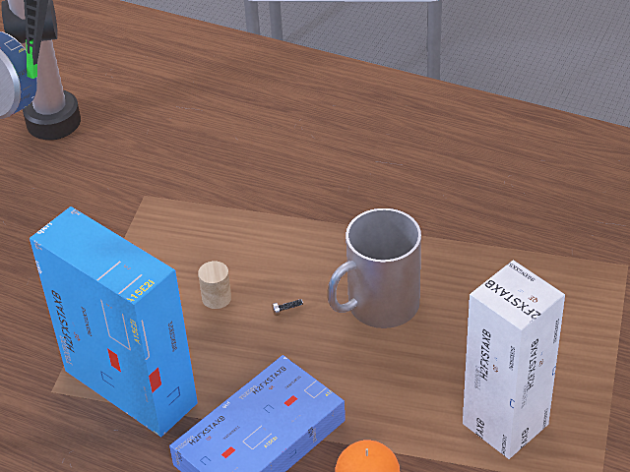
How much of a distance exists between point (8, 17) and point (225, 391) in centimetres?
55.9

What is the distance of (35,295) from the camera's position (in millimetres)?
1669

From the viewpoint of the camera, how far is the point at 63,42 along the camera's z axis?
2015 mm

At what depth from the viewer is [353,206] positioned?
5.747 ft

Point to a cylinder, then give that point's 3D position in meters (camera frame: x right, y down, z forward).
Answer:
(215, 284), at (-0.116, 0.056, 1.611)

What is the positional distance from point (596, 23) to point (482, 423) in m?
2.177

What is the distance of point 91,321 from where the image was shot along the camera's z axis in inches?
57.12

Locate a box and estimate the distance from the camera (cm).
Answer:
[116, 319], 140.5 cm

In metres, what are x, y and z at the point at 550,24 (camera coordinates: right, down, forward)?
(0.586, -0.528, 3.464)

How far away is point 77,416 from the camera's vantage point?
1.539m

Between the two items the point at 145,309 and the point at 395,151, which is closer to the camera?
the point at 145,309

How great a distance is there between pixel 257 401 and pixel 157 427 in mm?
111

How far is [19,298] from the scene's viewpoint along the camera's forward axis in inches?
65.62

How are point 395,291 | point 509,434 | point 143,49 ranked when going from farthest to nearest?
point 143,49 → point 395,291 → point 509,434

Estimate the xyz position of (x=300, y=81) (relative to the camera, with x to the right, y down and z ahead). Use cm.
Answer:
(-2.0, -21.5, 193.1)

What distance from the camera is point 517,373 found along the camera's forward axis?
1.370 meters

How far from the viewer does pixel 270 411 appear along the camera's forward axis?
1486 millimetres

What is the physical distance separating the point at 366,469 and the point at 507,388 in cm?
16.3

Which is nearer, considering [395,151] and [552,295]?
[552,295]
